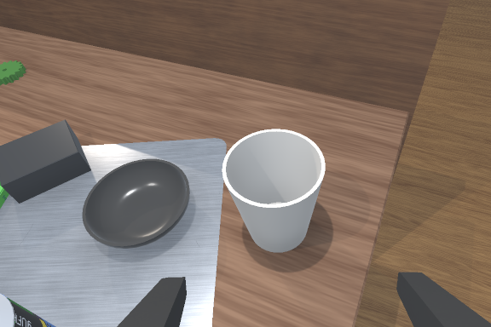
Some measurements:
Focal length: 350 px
Quick one: lateral offset from the jaws to the box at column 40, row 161? Report lengths in m. Leave out the unit. Count right as positive.
-0.250
From the fingertips, how far forward (along the gripper axis) is the bowl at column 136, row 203? Report lengths in m. Leave out the unit.
0.257
Align with the bowl: left or right?
left
tcp to the cup along the approach axis, how far
Report lengths in m. Leave out the unit.
0.232
Verify: TCP axis passes within 0.02 metres of the cup. Yes or no?
no
What's the remaining forward stroke to the point at column 67, row 135? Report lengths in m. Leave out the unit.
0.315
Tell me how to nudge the arm so it's aiming right at the point at column 0, row 286. Report lengths in m. Leave out the unit. Positive means right and up.
(-0.252, -0.140)
Which way must you shift to be aligned with the point at column 325, row 196: left or right?
right
